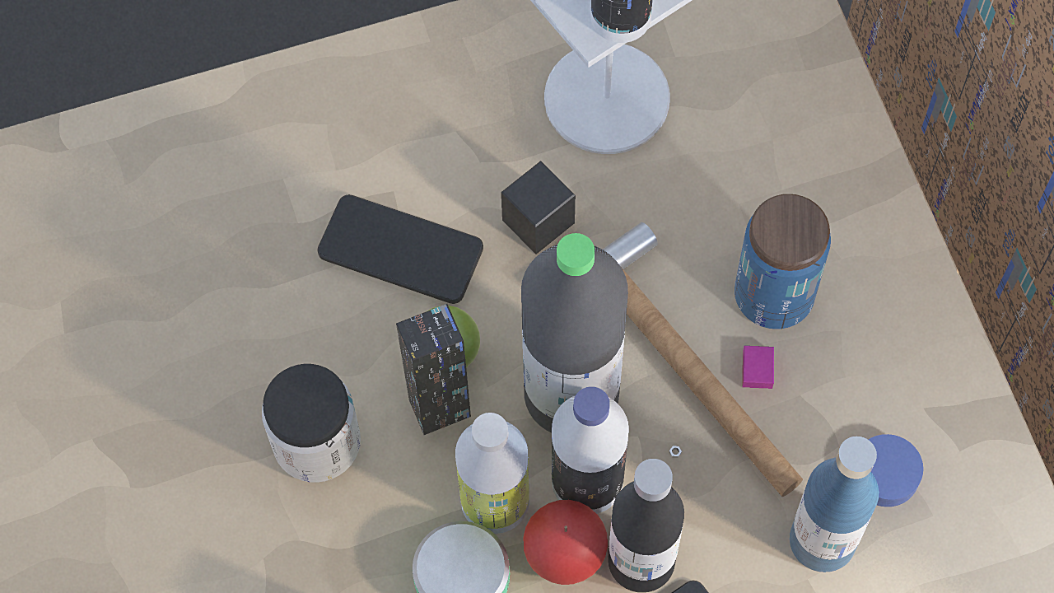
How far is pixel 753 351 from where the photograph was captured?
194.2 cm

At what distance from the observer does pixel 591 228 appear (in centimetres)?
201.0

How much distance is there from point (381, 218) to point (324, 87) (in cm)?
16.0

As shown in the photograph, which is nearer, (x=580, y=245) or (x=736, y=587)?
(x=580, y=245)

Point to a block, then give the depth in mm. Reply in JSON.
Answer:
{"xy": [757, 366], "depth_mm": 1936}

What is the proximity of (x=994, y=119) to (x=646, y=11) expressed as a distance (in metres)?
0.504

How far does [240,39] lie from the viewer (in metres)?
2.794

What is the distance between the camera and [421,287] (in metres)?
1.978

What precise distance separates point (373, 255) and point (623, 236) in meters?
0.237

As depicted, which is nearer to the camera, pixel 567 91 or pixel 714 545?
pixel 714 545

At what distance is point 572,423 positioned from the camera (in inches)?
68.96

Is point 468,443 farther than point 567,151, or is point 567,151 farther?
point 567,151

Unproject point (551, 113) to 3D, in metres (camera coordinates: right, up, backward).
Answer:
(0.024, 0.178, -2.051)

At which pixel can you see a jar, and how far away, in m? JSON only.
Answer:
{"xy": [782, 261], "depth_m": 1.836}

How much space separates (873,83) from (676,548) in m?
0.549

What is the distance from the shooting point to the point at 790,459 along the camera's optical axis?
191.5 centimetres

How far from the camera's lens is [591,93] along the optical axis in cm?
205.9

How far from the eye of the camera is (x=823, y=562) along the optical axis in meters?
1.845

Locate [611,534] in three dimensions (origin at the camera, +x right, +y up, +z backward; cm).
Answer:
(7.2, -20.2, -179.1)
